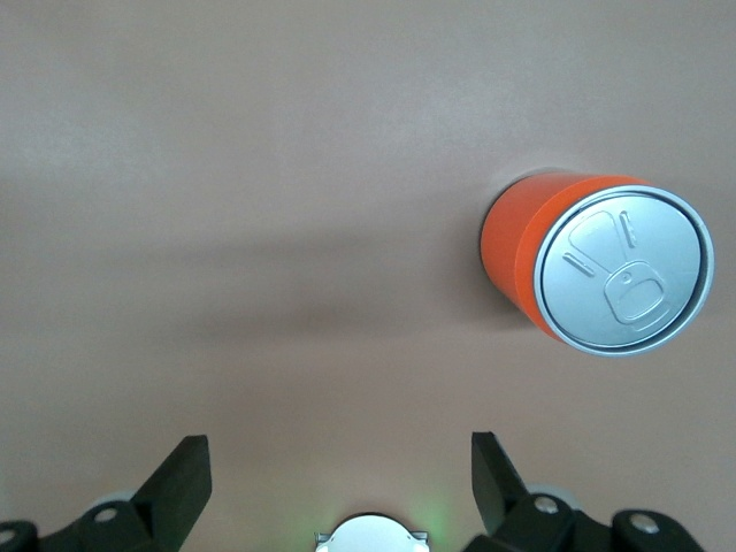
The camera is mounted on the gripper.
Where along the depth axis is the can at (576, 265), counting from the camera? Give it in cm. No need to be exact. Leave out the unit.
41

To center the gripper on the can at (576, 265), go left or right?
right

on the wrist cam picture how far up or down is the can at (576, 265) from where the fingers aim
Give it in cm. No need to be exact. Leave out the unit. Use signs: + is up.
4

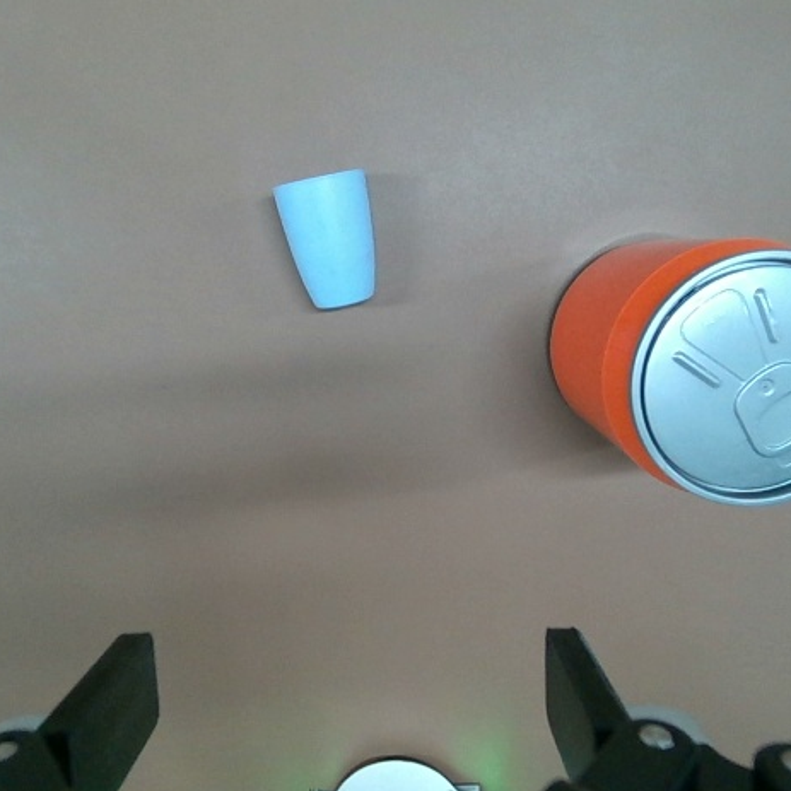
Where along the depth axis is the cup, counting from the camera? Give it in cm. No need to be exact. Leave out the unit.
54

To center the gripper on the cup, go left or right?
left

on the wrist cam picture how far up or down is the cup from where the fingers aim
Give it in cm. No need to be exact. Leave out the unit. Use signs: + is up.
15

